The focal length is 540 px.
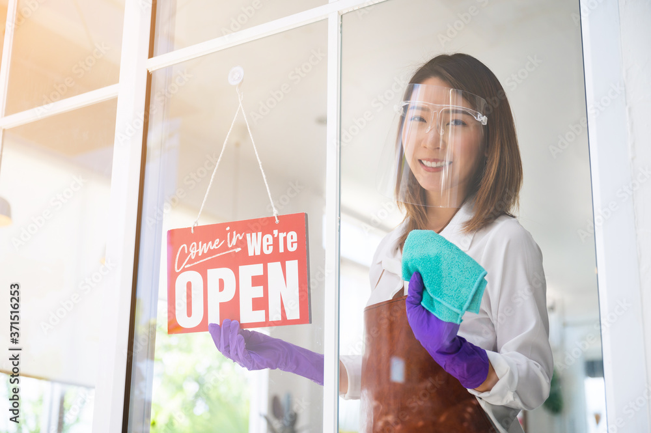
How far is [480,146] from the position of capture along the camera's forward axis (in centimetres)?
114

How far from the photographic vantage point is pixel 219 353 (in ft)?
4.66

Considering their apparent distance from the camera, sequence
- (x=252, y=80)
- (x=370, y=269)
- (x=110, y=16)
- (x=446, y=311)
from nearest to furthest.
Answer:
(x=446, y=311) → (x=370, y=269) → (x=252, y=80) → (x=110, y=16)

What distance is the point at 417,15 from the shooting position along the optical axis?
1.32 metres

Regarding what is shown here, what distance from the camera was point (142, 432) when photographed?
1509 millimetres

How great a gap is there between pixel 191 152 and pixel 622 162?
112 cm

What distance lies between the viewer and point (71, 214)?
6.00 ft

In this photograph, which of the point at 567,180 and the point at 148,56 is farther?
the point at 148,56

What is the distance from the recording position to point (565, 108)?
1.10 metres

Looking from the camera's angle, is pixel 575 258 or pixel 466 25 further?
pixel 466 25

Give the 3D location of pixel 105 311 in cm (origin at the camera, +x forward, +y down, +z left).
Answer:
(163, 29, 66)

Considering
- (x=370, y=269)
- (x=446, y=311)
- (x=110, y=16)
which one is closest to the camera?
(x=446, y=311)

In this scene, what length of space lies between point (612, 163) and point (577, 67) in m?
0.21

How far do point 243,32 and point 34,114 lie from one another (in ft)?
3.20

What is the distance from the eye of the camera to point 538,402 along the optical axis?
3.33ft

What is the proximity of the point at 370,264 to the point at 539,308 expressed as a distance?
14.6 inches

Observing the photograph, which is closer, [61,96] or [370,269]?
[370,269]

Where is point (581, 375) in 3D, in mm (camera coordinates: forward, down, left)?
(1004, 295, -474)

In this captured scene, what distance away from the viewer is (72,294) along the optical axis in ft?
5.79

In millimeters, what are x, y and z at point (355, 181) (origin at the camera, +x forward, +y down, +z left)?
(1300, -83, -73)

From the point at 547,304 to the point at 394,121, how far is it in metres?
0.52

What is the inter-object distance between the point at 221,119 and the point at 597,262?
1.05 meters

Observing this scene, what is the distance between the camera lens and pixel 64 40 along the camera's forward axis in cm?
205
